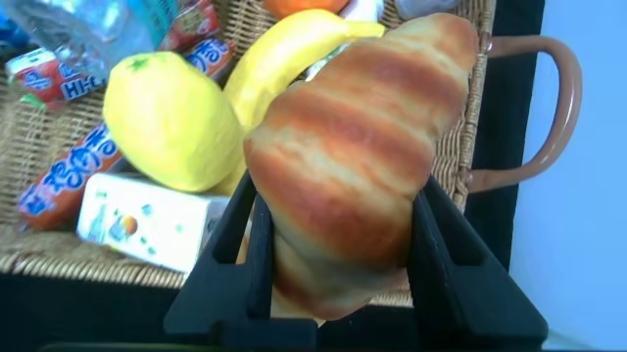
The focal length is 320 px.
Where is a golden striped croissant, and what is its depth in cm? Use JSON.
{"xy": [353, 167], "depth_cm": 8.7}
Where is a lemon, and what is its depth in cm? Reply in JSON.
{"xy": [170, 123], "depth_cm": 14.6}
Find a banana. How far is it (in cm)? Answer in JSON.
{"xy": [284, 49], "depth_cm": 21.3}
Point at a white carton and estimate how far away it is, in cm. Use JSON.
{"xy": [147, 220], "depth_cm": 17.6}
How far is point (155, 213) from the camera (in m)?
0.17
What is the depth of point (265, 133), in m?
0.10
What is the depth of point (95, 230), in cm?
18.0
